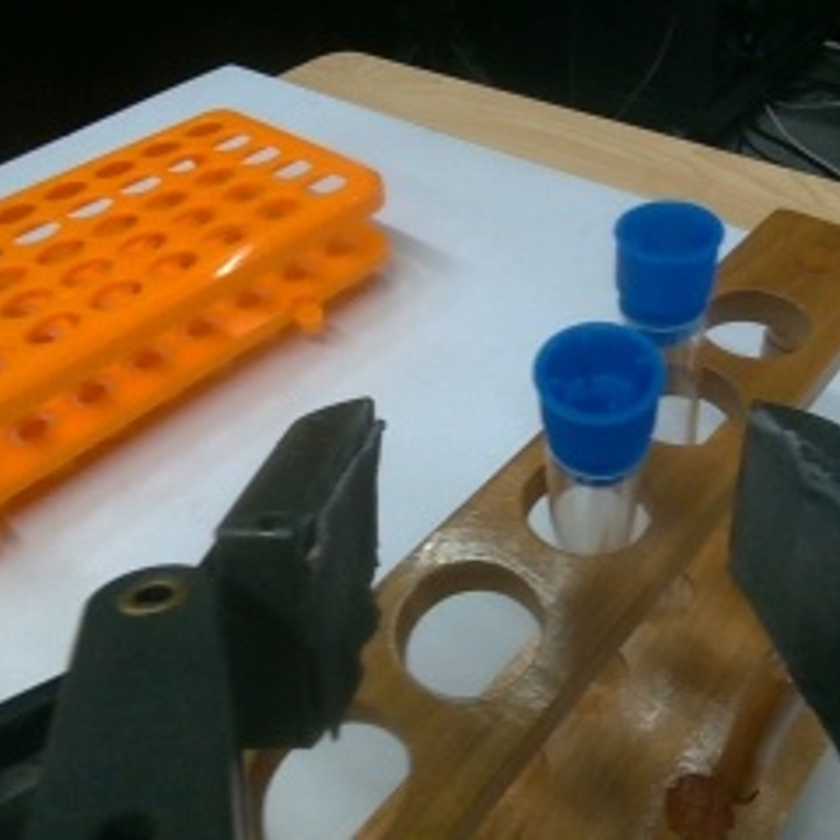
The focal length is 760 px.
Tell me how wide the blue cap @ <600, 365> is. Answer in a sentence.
The real width of the blue cap @ <600, 365> is roughly 1.5 cm.
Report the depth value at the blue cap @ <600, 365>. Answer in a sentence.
The blue cap @ <600, 365> sits 9.8 cm from the camera.
